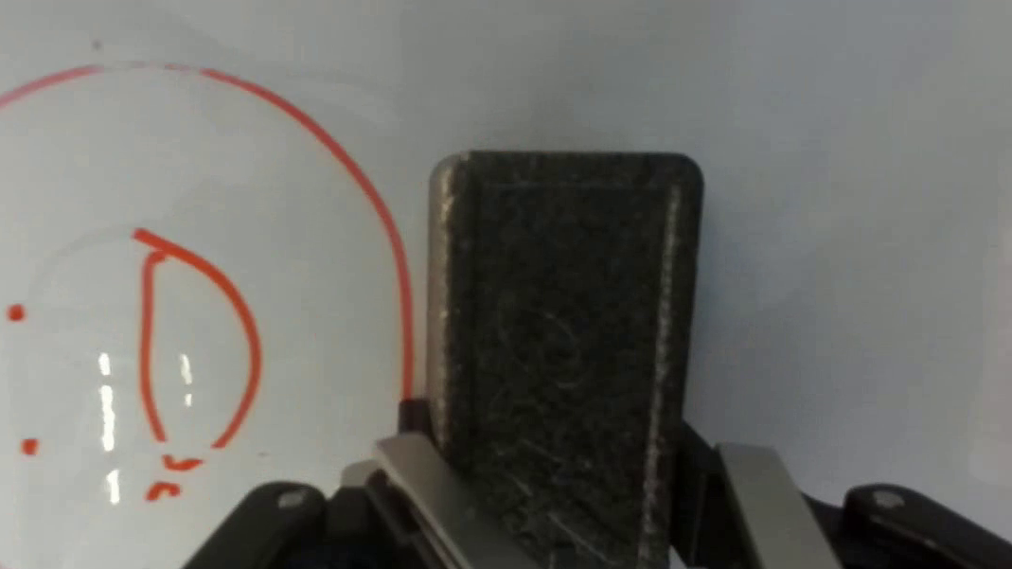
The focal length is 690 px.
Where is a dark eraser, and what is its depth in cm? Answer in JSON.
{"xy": [564, 228], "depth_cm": 12.7}
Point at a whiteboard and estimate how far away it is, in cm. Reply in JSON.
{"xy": [115, 178], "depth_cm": 14.9}
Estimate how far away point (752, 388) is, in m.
0.175
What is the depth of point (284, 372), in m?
0.160
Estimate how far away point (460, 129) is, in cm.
15.5
